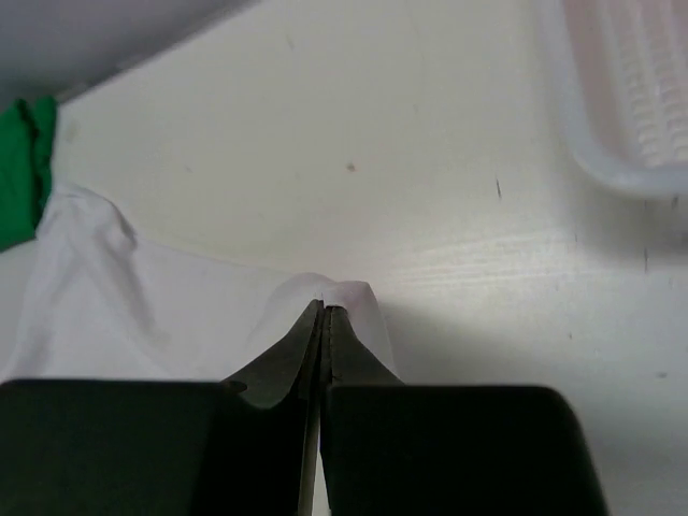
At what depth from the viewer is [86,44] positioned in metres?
0.544

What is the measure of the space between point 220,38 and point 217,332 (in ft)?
1.096

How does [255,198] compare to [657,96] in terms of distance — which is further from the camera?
[255,198]

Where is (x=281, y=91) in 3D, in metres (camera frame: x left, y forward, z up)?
(0.064, 0.423, 0.174)

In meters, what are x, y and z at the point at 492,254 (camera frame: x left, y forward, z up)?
(-0.107, 0.304, 0.007)

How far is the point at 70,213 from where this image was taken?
22.47 inches

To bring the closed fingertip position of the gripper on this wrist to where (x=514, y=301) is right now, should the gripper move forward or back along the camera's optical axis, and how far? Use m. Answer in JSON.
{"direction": "forward", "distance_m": 0.143}

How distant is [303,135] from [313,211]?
77 millimetres

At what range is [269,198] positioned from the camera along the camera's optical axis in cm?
40.9

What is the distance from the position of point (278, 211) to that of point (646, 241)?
0.952 feet

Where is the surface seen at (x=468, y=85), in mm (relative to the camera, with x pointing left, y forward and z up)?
(-98, 331, 142)

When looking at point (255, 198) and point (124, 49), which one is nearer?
point (255, 198)

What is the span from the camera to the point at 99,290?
515 mm

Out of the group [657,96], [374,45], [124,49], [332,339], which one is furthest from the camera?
[124,49]

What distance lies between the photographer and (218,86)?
468mm

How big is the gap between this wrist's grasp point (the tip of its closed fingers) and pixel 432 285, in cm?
18.7

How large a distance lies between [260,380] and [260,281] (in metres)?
0.325

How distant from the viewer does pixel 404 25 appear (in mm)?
367

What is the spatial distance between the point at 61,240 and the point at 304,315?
58.3cm

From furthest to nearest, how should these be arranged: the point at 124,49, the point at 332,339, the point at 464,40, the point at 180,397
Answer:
the point at 124,49 → the point at 464,40 → the point at 332,339 → the point at 180,397

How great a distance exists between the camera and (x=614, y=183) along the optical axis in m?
0.184

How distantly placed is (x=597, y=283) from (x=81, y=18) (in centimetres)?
61.9

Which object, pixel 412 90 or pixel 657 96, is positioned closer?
pixel 657 96

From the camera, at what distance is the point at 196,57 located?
49.5cm

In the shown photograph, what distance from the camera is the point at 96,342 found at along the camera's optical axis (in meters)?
0.503

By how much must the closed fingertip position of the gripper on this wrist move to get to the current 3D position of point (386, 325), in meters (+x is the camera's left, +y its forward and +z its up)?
(-0.040, 0.184, -0.031)

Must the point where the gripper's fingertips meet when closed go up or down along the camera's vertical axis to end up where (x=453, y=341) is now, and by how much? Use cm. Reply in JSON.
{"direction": "down", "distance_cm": 4.0}
